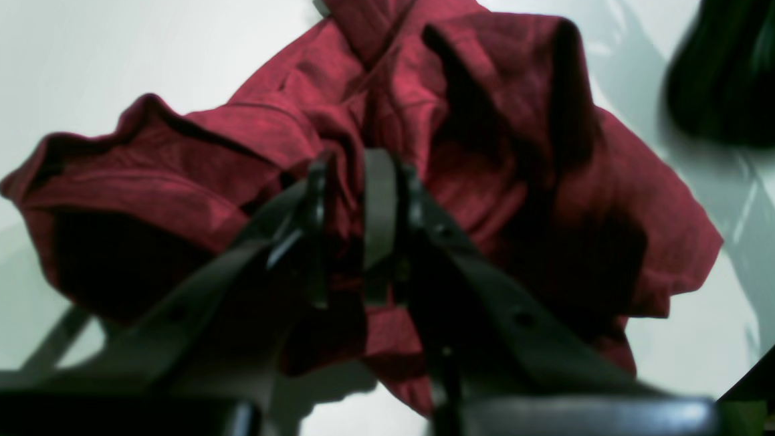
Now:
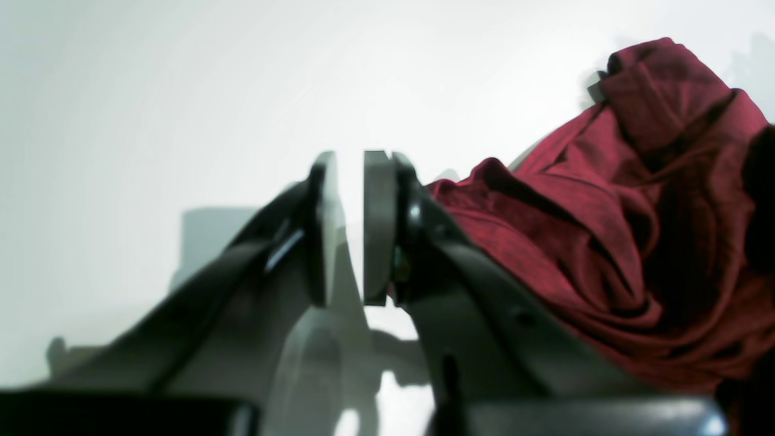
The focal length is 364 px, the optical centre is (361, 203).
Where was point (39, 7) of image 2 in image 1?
out of view
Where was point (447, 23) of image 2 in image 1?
out of view
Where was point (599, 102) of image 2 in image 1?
[326, 15]
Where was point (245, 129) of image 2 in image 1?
out of view
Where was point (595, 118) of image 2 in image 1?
[318, 34]
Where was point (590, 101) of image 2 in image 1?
[317, 15]
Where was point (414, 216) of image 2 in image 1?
on the gripper
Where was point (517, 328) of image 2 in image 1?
on the gripper
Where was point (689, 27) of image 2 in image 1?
out of view
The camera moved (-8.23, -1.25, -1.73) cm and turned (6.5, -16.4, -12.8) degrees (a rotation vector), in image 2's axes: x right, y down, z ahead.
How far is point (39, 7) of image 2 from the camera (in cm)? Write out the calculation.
In image 1: out of view, so can't triangulate
Estimated depth: about 20.6 cm
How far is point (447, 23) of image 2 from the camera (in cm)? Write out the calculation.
In image 1: out of view, so can't triangulate
Estimated depth: about 22.4 cm
